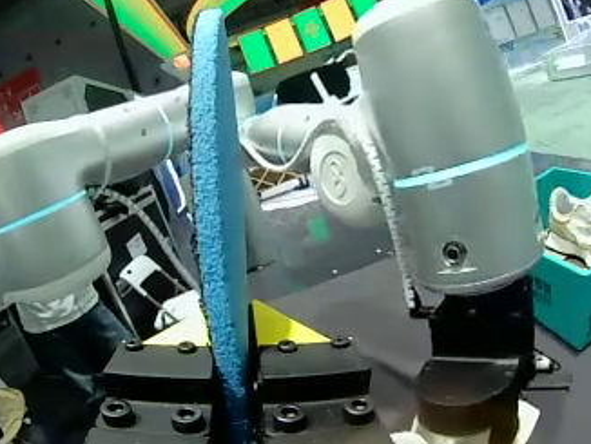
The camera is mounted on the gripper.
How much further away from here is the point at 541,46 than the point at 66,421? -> About 395.8 centimeters.
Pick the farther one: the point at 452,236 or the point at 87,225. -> The point at 87,225.
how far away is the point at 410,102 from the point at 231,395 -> About 17.9 centimeters.
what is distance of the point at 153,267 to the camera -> About 229.9 centimeters.
